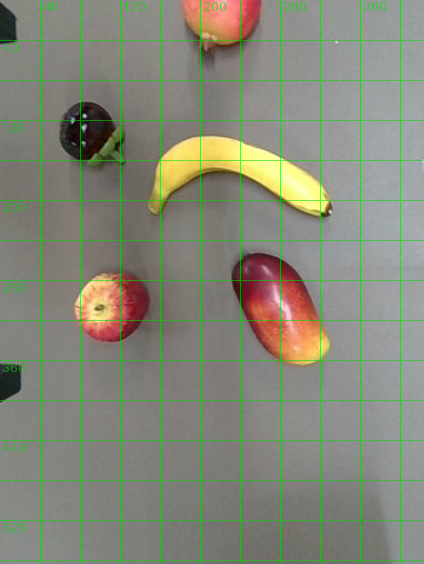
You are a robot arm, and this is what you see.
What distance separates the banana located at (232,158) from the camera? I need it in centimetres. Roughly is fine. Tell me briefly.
Around 53 cm.
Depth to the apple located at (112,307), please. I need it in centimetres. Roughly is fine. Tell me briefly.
54 cm, roughly.
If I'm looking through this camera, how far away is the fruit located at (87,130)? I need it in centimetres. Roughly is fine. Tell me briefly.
Around 55 cm.
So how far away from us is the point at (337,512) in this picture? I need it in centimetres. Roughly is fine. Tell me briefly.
I'd say 57 cm.
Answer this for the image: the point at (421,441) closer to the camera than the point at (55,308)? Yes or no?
Yes.
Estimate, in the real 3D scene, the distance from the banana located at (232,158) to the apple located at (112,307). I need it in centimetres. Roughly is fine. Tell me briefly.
Approximately 19 cm.
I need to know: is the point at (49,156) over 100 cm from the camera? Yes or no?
No.
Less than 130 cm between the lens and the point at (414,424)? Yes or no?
Yes.
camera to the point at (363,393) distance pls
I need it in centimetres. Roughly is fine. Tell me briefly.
Its depth is about 55 cm.
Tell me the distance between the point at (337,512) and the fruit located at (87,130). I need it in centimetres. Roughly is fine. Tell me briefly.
I get 47 cm.
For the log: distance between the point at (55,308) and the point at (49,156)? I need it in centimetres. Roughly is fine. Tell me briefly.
Approximately 18 cm.
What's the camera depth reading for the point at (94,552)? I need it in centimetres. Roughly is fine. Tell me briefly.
The depth is 64 cm.
